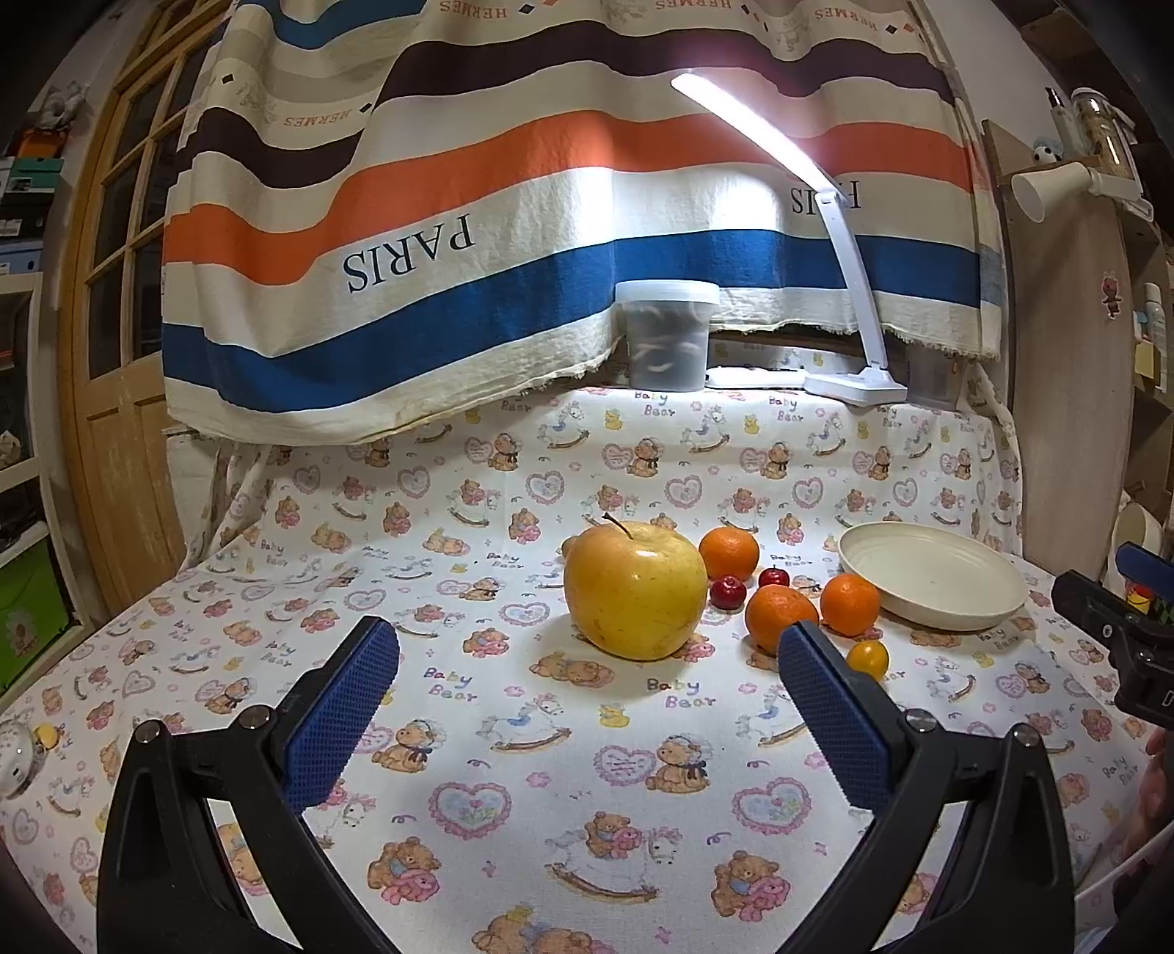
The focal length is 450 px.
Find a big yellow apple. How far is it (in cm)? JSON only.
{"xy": [633, 581], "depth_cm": 24.2}
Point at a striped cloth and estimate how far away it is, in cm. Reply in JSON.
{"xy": [413, 200], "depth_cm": 31.7}
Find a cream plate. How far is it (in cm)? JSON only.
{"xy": [935, 577], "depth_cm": 30.9}
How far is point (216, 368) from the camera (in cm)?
30.8
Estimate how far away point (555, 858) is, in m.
0.132
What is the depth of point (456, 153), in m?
0.313
